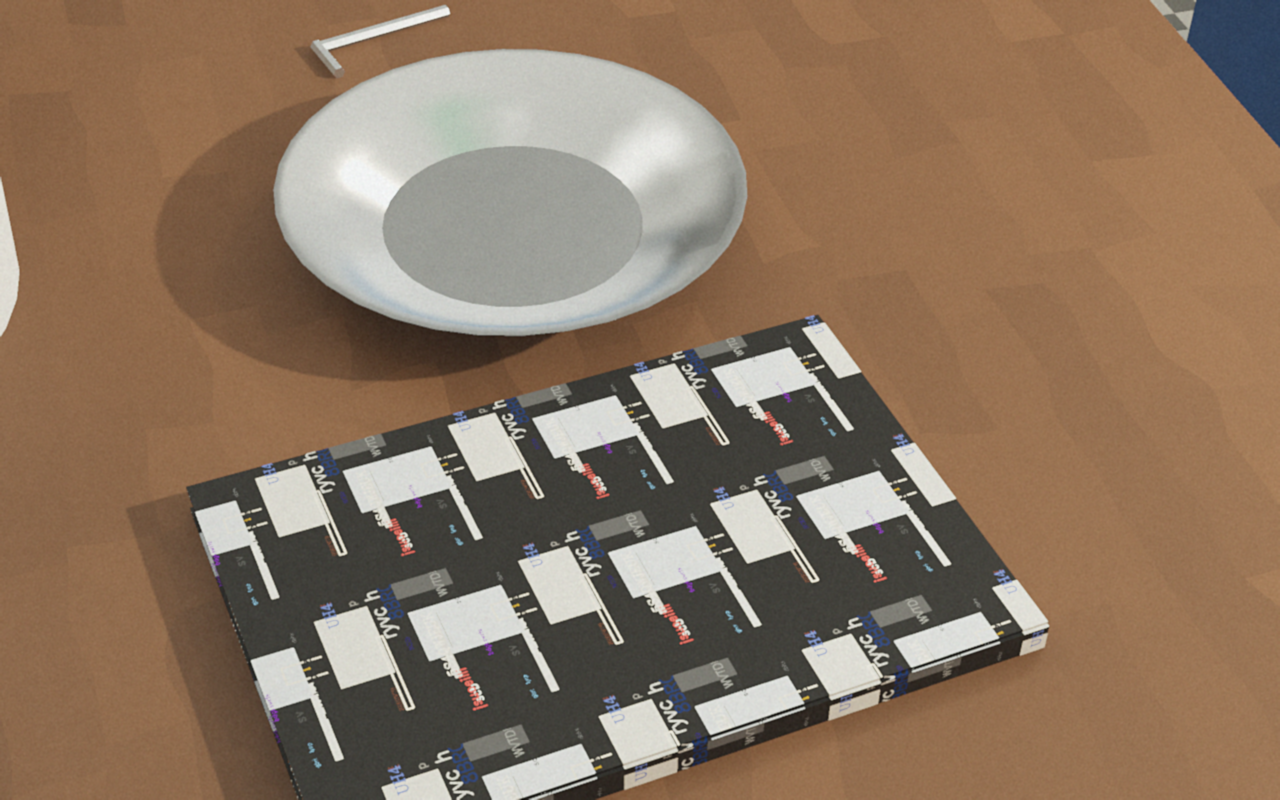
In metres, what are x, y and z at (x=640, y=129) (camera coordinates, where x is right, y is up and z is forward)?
(0.000, 0.095, 0.722)

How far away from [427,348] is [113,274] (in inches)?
4.38

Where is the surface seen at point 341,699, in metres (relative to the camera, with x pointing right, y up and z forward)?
(-0.078, -0.078, 0.538)

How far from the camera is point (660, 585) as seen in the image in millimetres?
570

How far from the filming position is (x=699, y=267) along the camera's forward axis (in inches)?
25.69

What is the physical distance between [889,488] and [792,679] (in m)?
0.078

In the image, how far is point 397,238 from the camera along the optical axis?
68.9 cm

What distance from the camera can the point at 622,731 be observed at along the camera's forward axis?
533 millimetres

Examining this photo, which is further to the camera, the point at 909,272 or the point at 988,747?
the point at 909,272

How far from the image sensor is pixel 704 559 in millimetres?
577

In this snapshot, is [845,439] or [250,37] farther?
[250,37]

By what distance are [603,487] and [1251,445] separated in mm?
200

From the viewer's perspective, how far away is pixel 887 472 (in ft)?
1.981

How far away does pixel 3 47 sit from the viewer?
2.540ft

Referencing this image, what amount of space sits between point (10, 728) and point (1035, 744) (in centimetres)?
27.0

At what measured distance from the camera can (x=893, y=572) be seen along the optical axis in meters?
0.575

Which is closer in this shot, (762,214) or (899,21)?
(762,214)

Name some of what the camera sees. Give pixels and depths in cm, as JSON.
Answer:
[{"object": "plate", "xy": [510, 192], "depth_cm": 70.8}]
